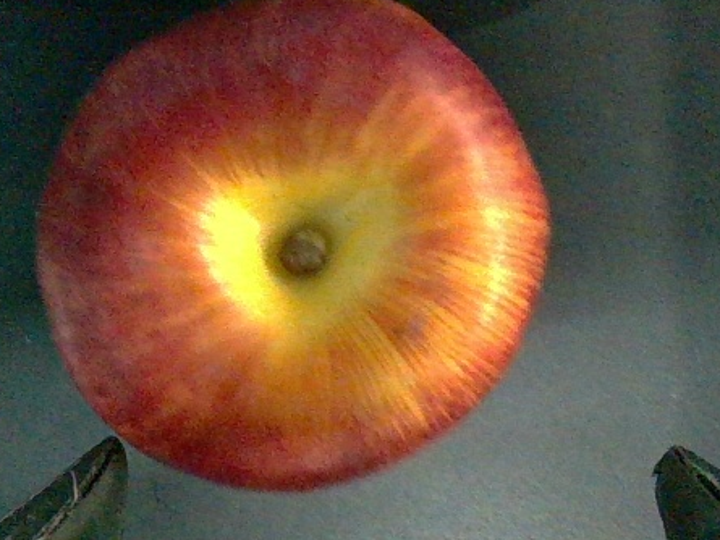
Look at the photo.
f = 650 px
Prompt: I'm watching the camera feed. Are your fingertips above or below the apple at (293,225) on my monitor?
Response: below

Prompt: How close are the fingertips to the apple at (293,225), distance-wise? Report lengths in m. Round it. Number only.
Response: 0.04

